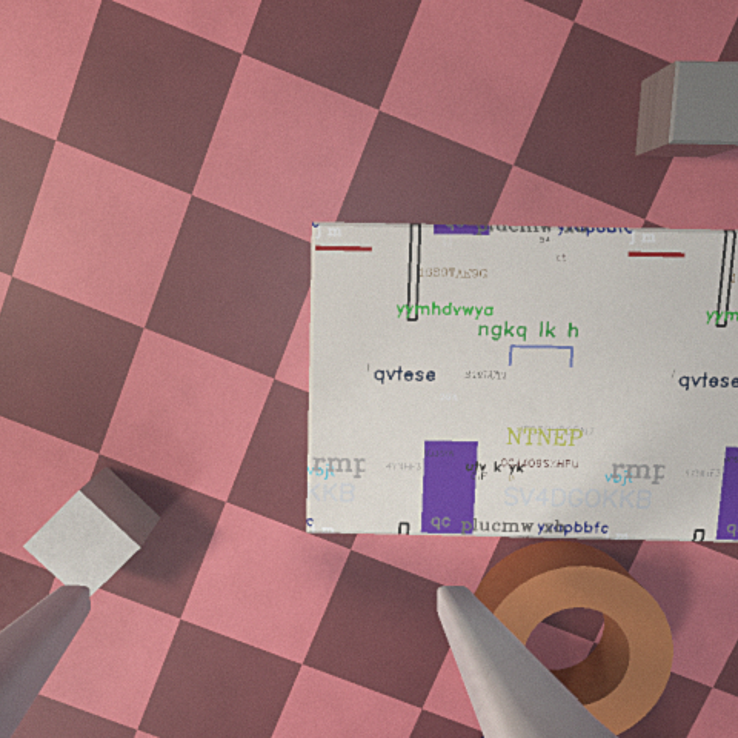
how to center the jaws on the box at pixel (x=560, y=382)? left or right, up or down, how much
right: 6.4 centimeters, up: 5.3 centimeters
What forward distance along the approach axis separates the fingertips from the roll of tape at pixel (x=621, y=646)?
about 4.2 centimeters
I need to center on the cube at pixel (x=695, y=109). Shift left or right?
right
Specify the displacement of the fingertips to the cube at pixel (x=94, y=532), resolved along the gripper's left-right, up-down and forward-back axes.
left: 5.1 centimeters, up: 0.3 centimeters, forward: 3.5 centimeters
